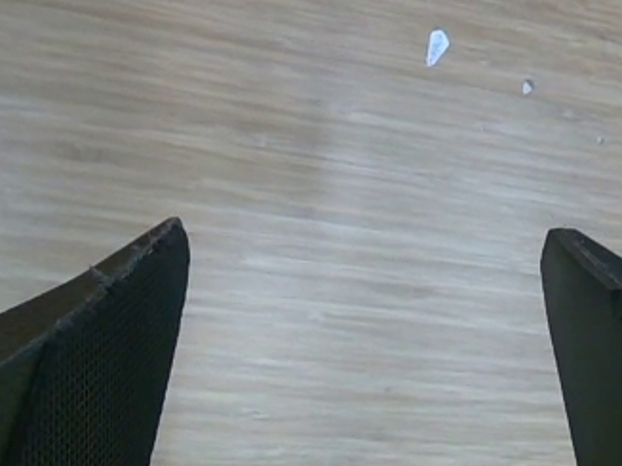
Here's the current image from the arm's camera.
the spot at pixel 107,394 z-depth (cm) = 11
distance from the spot at pixel 107,394 to the spot at pixel 240,371 (cm) = 23
the spot at pixel 586,29 observed depth (cm) = 33
depth reading for the spot at pixel 411,263 (cm) = 33
the spot at pixel 449,229 depth estimate (cm) = 33
viewer distance to the spot at pixel 240,371 (cm) = 33
